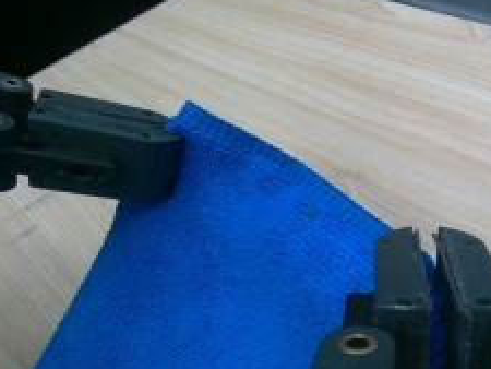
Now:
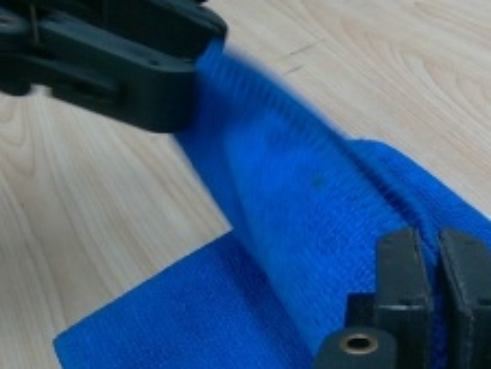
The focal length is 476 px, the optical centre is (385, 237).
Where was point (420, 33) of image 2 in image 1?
hidden
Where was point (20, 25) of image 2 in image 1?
moved
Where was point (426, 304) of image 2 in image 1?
on the gripper
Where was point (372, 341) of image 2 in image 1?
on the gripper
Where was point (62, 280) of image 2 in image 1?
out of view
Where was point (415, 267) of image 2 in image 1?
on the gripper
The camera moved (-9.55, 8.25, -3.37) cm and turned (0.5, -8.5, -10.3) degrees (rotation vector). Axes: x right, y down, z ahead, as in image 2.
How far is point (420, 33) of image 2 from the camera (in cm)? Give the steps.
Match in image 1: hidden, so can't triangulate
Depth by eye ≈ 33.6 cm
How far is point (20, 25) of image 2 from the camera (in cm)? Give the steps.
Match in image 1: it moved, so can't triangulate
Depth by eye ≈ 12.9 cm
